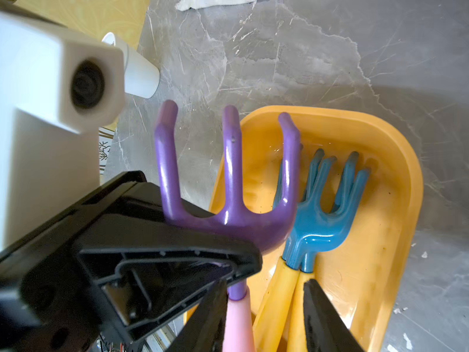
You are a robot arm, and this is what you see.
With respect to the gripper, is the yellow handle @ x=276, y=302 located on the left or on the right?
right
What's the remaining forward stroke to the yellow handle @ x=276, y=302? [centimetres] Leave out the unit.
5.7
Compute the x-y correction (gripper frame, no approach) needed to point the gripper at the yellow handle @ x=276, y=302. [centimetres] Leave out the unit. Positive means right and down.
1.4, 9.7
